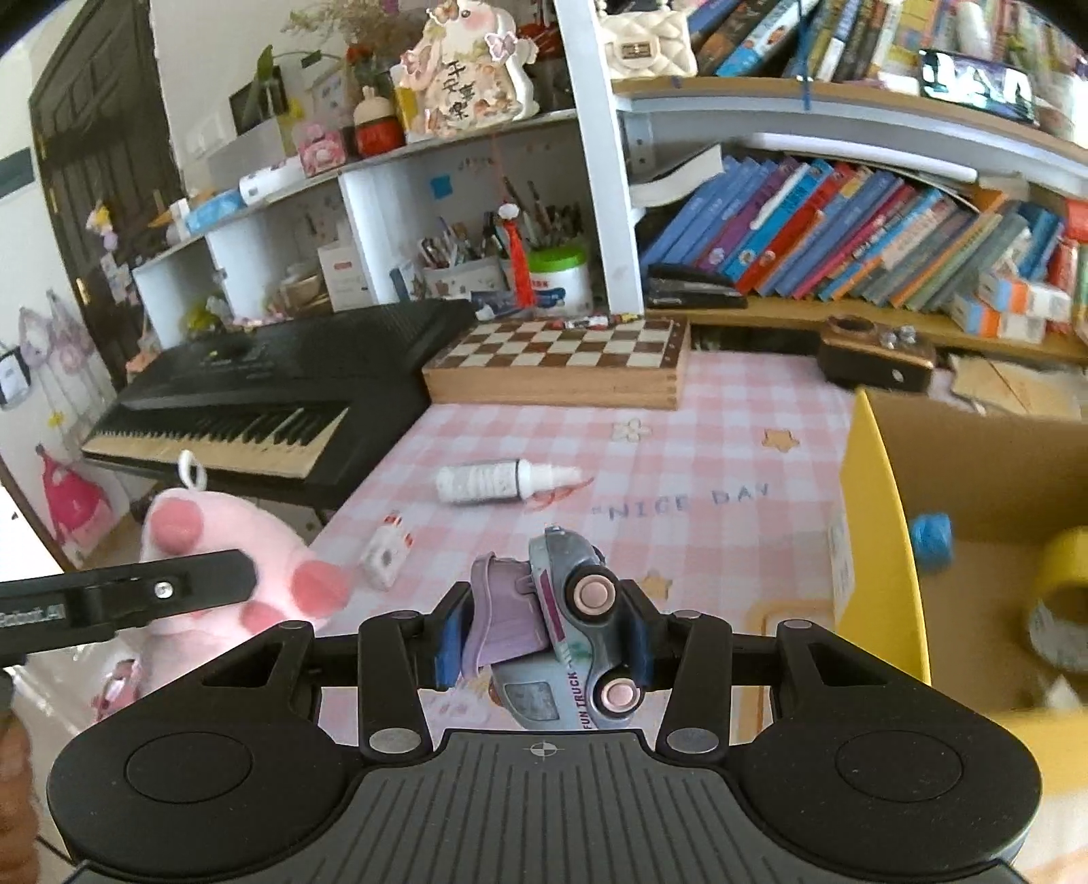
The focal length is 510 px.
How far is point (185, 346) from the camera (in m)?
0.91
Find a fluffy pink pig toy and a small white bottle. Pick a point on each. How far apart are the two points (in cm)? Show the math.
Fluffy pink pig toy: pixel (187, 523), depth ≈ 13.9 cm
Small white bottle: pixel (500, 480), depth ≈ 40.0 cm
Offset across the image ≈ 8.5 cm
Depth offset = 40.0 - 13.9 = 26.1 cm
Straight-line distance = sqrt(offset across the image^2 + depth offset^2) = sqrt(8.5^2 + 26.1^2) = 27.4 cm
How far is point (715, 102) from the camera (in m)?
0.48
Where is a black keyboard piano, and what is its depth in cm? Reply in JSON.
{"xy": [289, 413], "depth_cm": 60.8}
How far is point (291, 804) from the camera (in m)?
0.04
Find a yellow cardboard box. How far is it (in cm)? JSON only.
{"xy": [901, 612], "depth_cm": 15.6}
